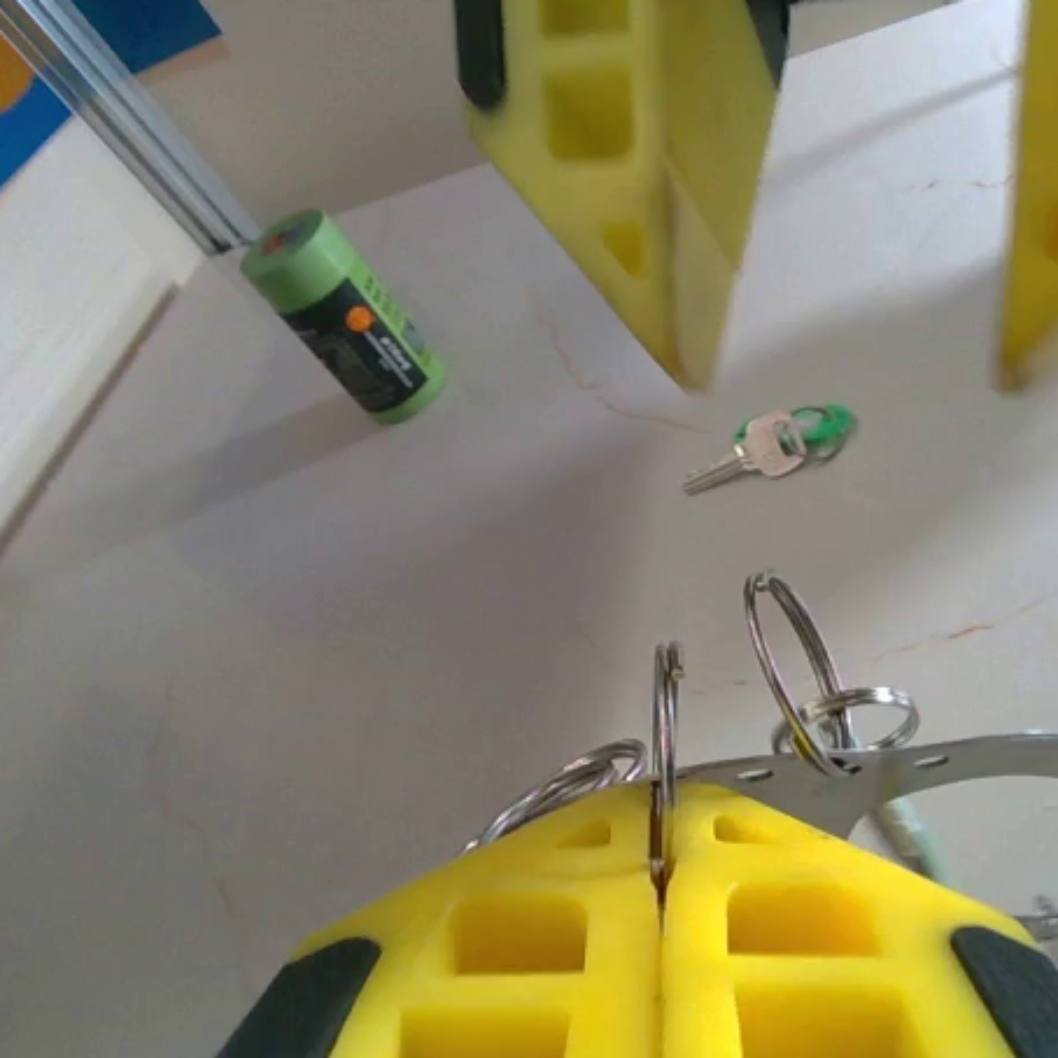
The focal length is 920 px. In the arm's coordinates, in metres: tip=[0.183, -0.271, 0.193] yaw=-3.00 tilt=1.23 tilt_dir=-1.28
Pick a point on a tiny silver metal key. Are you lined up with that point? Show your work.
Tiny silver metal key: at (772, 450)
Spot straight below the gripper: below the image
Gap right in the image: about -0.024 m
Gap up in the image: about 0.224 m
Image right, in the arm's axes = (cos(yaw), sin(yaw)) = (cos(-3.00), sin(-3.00)) = (-0.990, -0.141)
Image up, in the arm's axes = (-sin(yaw), cos(yaw)) = (0.141, -0.990)
Move = gap right * image right + gap up * image up = -0.024 * (-0.990, -0.141) + 0.224 * (0.141, -0.990) = (0.055, -0.218) m
New position = tip + move = (0.183, -0.271) + (0.055, -0.218) = (0.238, -0.489) m
Distance to move = sqrt(0.055^2 + (-0.218)^2) = 0.225 m
Lined up (within 0.02 m)? 0.225 >= 0.02, so no
